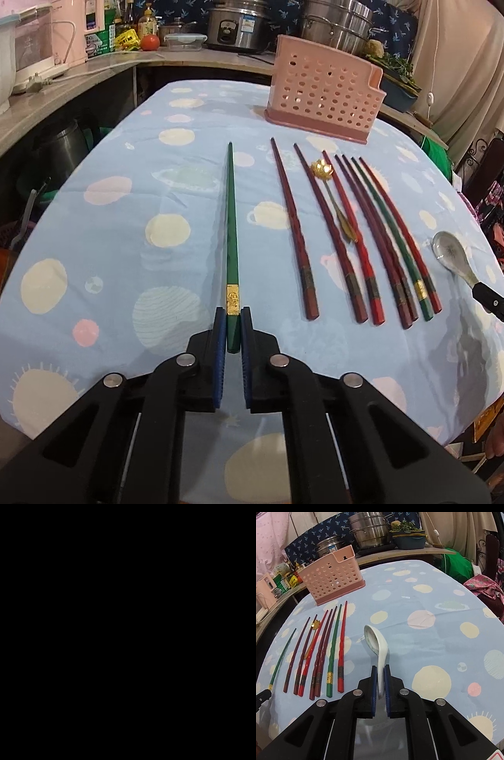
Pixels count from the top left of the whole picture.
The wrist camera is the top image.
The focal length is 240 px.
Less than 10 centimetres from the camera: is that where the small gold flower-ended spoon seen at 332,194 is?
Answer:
No.
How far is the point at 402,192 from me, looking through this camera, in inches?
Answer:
11.2 inches.
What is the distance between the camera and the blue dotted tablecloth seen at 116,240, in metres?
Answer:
0.159 metres.
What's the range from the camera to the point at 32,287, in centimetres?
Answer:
12.0 centimetres.
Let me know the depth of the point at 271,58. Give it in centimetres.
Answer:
68.1 centimetres.
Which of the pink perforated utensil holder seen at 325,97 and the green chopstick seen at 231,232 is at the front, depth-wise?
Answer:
The green chopstick.
